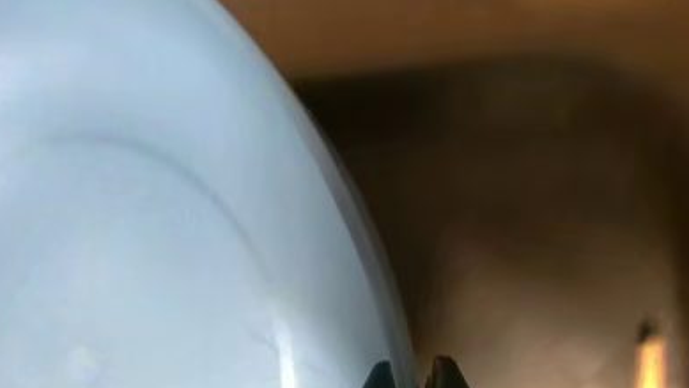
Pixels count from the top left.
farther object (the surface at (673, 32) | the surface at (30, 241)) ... The surface at (30, 241).
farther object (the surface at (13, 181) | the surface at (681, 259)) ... The surface at (13, 181).
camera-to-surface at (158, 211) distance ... 143 mm.
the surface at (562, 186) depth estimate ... 141 mm.
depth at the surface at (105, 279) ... 149 mm.
